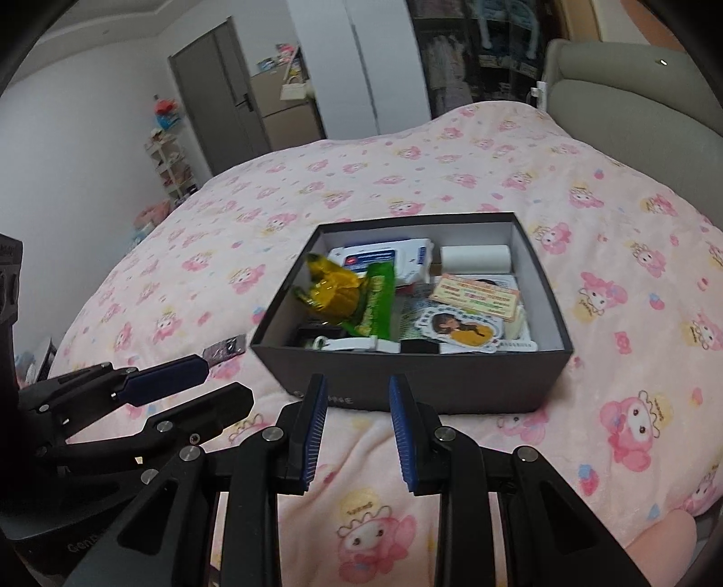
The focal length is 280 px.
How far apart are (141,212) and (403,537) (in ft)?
9.135

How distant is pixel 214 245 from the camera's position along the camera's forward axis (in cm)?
66.8

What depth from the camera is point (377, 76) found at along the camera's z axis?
1405 mm

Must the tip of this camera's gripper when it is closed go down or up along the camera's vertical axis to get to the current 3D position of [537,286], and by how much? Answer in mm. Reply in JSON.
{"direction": "up", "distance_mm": 61}

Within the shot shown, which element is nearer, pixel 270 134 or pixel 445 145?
pixel 445 145

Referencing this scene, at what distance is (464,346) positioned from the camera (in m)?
0.268

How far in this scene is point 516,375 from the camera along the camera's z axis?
0.204 m

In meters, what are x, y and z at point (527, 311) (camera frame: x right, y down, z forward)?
(0.206, 0.003, 0.293)

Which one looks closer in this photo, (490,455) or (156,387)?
(490,455)

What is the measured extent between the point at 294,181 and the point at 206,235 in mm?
353

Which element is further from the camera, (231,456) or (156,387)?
(156,387)

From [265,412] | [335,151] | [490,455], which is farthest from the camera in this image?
[335,151]

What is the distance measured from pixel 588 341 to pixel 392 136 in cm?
101.1

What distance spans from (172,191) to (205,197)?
164.7 centimetres

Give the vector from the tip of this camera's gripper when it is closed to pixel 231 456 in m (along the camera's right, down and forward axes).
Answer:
(-0.038, 0.007, -0.062)

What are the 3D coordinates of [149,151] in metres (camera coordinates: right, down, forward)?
(-1.947, -1.479, 1.739)

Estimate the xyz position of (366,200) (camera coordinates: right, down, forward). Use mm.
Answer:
(22, -259, 631)

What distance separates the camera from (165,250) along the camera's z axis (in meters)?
0.741

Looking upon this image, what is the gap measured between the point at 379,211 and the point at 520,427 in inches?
19.73

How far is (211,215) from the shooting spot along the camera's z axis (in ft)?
2.798

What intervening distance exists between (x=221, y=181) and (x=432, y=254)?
47.20 inches

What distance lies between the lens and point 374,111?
1.607 metres

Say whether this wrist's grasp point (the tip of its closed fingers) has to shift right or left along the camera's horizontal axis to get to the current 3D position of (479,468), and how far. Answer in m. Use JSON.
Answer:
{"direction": "right", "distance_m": 0.031}

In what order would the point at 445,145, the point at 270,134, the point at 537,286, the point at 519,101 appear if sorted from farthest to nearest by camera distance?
the point at 270,134 > the point at 519,101 > the point at 445,145 > the point at 537,286

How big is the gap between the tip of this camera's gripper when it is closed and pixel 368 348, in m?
0.148

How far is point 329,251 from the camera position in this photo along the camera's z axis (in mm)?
434

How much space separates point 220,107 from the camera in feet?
6.631
